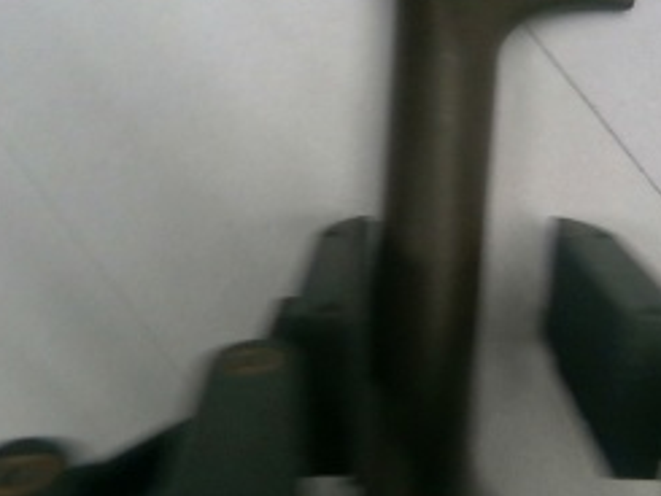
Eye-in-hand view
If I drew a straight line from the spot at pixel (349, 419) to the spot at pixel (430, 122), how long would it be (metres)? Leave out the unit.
0.044
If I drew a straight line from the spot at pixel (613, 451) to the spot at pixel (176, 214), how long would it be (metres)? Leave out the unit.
0.086
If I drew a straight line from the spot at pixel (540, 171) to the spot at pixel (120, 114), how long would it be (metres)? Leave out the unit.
0.081
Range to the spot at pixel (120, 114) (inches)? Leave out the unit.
4.6
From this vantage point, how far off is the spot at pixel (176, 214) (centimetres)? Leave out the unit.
11.7
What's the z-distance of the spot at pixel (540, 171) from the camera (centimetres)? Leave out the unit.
10.6
